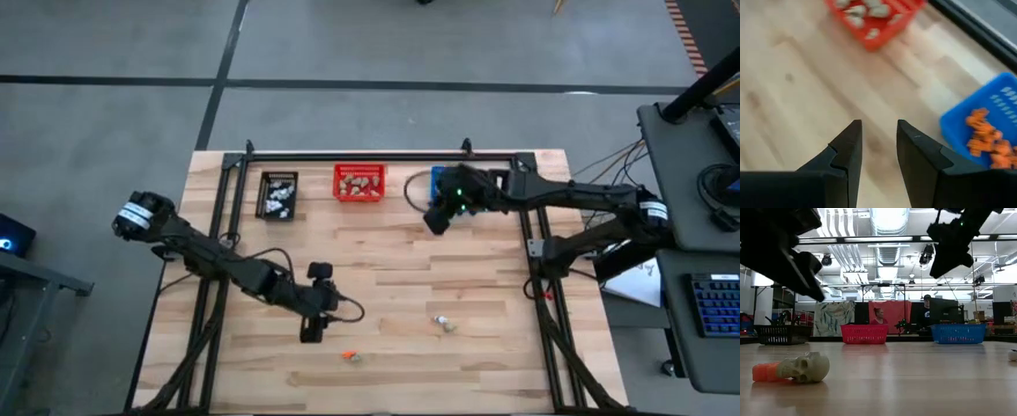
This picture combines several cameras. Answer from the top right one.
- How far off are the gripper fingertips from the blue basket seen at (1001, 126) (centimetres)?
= 24.8
